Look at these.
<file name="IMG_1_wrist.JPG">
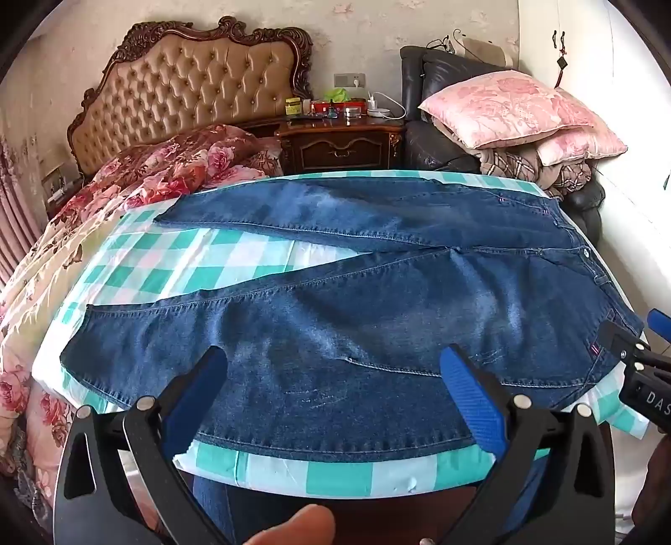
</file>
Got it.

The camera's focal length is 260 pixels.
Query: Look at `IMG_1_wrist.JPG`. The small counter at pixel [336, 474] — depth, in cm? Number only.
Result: 17.0
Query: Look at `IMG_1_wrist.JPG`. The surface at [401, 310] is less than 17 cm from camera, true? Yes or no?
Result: No.
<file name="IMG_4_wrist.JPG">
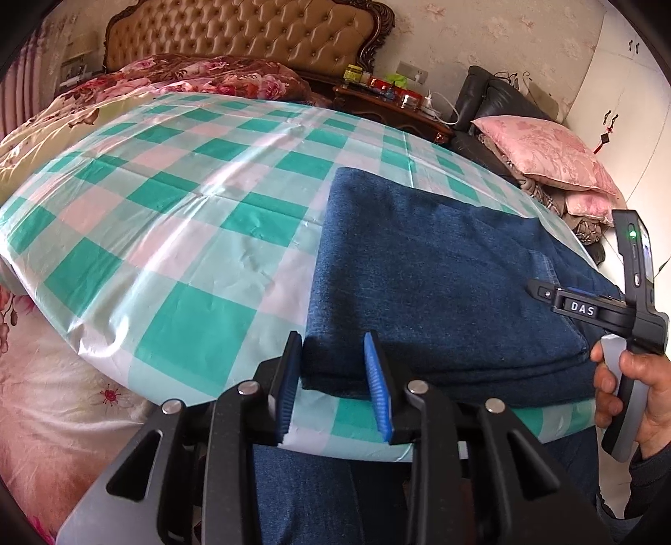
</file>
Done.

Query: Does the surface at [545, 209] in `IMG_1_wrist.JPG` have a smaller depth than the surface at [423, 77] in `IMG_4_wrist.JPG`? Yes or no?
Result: Yes.
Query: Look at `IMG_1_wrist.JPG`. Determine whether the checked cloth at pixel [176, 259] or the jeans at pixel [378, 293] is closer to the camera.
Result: jeans
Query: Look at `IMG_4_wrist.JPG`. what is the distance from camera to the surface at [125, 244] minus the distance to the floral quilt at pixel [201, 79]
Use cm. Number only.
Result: -47.7
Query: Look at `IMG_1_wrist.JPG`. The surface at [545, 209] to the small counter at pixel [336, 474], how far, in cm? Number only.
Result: 58.1
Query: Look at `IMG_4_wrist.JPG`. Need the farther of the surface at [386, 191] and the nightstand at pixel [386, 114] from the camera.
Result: nightstand at pixel [386, 114]
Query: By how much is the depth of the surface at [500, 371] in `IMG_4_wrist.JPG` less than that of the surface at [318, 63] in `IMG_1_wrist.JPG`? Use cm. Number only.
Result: 92.3
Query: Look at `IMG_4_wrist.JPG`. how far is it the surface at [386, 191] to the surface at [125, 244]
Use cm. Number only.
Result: 23.1
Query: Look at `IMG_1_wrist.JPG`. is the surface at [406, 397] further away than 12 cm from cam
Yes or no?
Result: Yes.
